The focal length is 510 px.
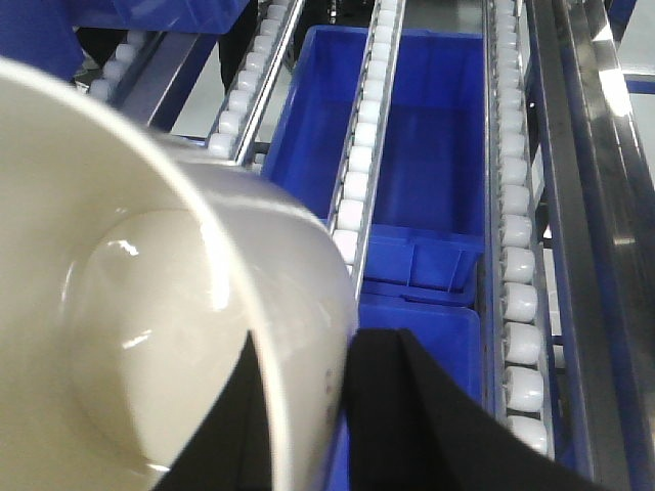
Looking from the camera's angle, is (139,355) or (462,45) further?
(462,45)

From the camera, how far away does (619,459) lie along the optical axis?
1.135 feet

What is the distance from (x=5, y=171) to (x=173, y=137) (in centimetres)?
6.5

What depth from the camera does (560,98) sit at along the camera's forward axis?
0.576 meters

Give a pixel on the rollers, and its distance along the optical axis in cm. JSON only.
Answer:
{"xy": [358, 174], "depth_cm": 50.7}

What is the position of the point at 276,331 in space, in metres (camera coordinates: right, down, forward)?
(-0.008, 0.016, 0.077)

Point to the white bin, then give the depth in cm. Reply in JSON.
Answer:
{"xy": [155, 308], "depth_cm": 17.1}

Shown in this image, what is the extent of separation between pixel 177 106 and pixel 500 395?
44.4 cm

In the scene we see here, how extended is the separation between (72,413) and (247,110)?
44.3 centimetres

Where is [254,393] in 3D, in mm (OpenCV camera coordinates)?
(-12, 28, 85)

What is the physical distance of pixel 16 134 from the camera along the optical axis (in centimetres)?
11.7

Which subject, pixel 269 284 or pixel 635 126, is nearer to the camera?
pixel 269 284

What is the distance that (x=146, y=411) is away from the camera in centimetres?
17.0

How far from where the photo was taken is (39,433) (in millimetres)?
158

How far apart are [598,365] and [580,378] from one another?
17 mm

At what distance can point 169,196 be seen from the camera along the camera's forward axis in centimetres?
16.0

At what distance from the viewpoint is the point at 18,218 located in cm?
14.7

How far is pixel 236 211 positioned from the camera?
0.086 m
